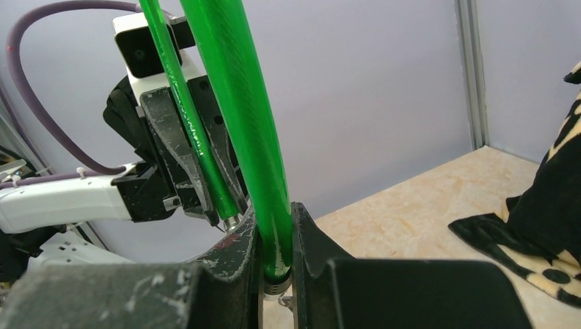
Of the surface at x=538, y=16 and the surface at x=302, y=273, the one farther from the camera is the surface at x=538, y=16.
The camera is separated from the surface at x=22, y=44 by 544 millimeters.
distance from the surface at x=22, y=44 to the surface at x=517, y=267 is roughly 928 millimeters
